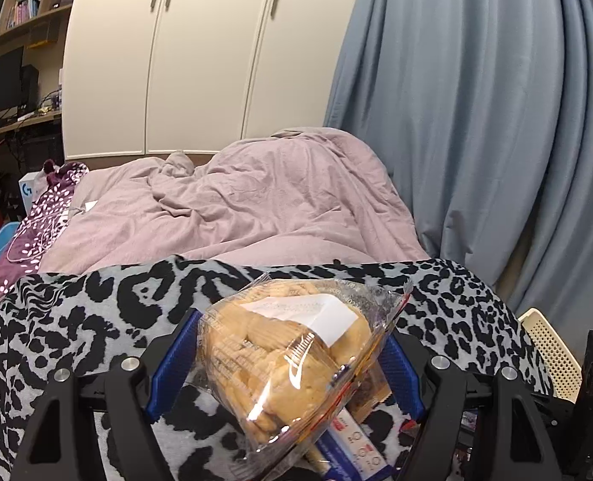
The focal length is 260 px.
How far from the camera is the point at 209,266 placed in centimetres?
28.1

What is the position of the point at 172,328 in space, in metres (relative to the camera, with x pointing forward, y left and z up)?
(0.211, 0.113, -0.081)

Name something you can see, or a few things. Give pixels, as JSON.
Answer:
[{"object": "biscuit bag", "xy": [286, 355]}]

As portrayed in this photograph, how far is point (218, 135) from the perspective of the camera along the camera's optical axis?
107.3 centimetres

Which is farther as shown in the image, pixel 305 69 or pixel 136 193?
pixel 305 69

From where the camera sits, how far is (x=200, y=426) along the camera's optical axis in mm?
149

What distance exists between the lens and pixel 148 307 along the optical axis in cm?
22.2

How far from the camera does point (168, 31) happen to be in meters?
0.705

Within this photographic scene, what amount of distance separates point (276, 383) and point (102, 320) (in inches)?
8.54

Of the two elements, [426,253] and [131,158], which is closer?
[426,253]

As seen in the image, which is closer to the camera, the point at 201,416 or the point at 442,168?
the point at 201,416

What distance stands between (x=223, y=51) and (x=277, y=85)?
0.290 m

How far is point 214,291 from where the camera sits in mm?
257

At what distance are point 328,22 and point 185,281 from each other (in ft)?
4.026

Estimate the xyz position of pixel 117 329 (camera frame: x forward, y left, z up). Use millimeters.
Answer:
(189, 164, -82)

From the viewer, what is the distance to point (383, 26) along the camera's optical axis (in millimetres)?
819

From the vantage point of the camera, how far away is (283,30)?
85.5 cm

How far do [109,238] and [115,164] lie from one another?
0.713 meters
